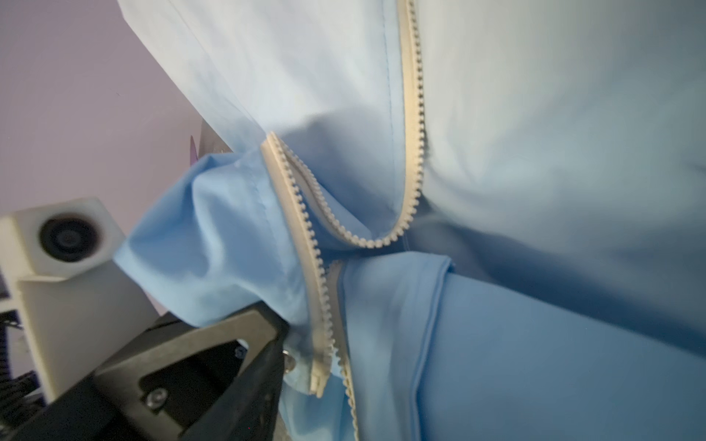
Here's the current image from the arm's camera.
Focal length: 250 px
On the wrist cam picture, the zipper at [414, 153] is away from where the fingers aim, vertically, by 62 millimeters up.
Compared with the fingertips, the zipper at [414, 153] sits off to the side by 25 millimeters right.
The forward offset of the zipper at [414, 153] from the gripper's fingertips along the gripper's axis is 39 millimeters.
